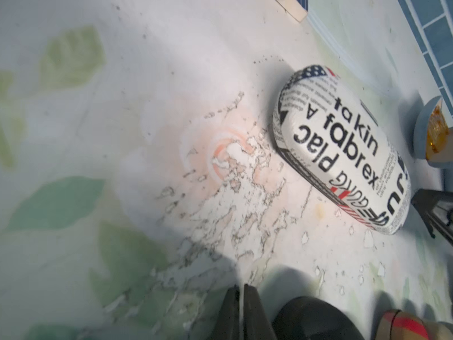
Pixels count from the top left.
**Do we move right or left to line up with the pale flower-print table cover @ [143, 203]?**
left

**Vertical offset of the pale flower-print table cover @ [143, 203] w.r.t. gripper axis, gripper frame. [cm] No need to be exact. Digits only. Use signs: + is up.**
4

